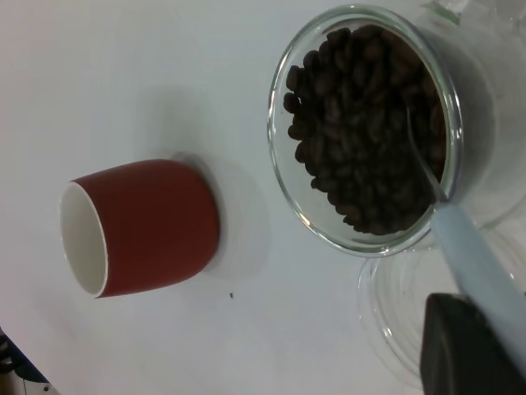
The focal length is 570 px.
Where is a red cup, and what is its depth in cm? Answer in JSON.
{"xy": [141, 220], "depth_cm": 36.8}
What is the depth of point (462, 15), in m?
0.242
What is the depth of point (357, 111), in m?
0.212
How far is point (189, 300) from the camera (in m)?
0.465
